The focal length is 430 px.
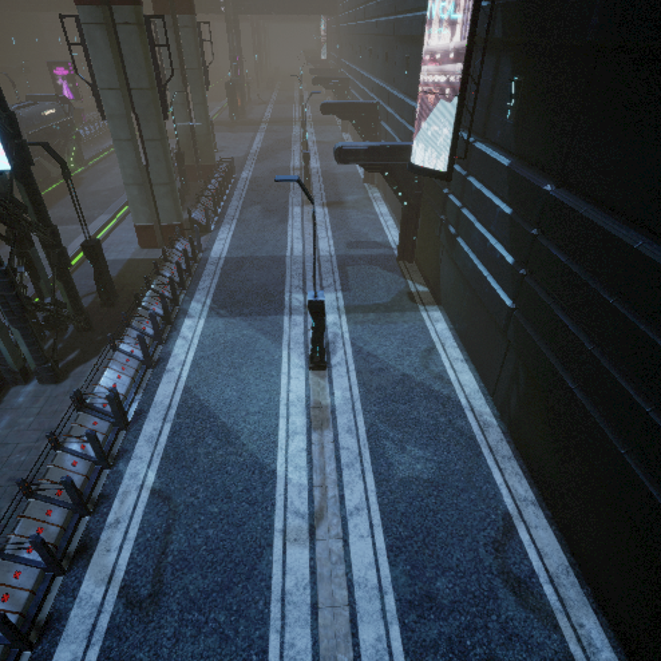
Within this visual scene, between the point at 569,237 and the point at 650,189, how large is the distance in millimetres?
1687

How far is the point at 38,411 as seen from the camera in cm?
1152

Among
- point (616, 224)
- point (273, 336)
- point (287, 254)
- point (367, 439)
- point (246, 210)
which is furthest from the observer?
point (246, 210)

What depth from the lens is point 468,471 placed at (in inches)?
396

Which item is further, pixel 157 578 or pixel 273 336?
pixel 273 336

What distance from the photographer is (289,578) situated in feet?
26.3

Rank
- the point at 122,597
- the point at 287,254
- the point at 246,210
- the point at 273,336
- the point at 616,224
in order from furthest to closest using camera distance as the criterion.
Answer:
the point at 246,210
the point at 287,254
the point at 273,336
the point at 122,597
the point at 616,224

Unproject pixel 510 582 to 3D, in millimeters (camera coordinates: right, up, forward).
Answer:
(3378, -4744, 8002)

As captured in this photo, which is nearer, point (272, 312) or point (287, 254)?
point (272, 312)

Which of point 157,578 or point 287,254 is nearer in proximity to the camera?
point 157,578

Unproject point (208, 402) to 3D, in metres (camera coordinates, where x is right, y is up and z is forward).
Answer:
(-3.41, -1.99, 11.87)

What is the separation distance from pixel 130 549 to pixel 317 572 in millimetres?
3754

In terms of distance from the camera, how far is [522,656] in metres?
7.05

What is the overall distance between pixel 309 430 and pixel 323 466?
4.01 feet

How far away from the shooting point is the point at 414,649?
7.11 m

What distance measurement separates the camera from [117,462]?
33.4 feet

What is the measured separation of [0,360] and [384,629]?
38.8 feet

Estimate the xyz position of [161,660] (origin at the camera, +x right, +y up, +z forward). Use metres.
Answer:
(-2.78, -5.40, 6.96)

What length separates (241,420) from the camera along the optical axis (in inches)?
445

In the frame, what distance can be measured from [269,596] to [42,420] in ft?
25.5

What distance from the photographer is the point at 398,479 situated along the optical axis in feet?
32.3

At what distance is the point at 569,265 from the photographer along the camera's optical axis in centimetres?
799

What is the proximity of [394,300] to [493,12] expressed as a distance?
355 inches
